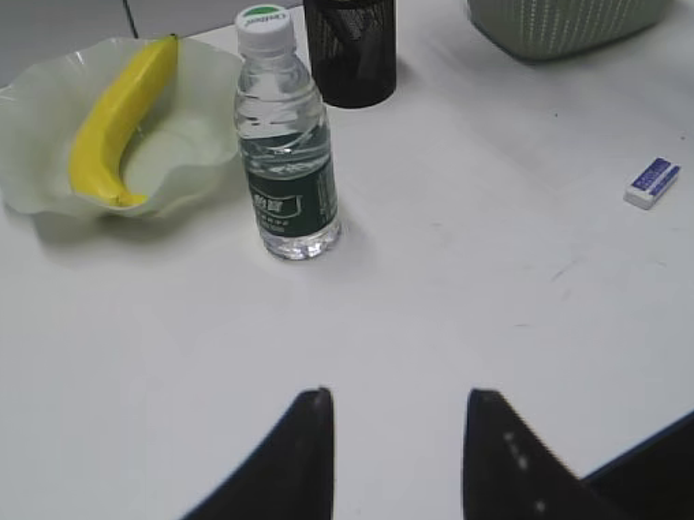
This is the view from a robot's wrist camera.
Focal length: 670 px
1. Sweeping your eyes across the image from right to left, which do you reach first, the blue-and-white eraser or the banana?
the blue-and-white eraser
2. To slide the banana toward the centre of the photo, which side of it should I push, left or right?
left
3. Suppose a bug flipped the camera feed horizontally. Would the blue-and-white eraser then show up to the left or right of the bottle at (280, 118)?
left
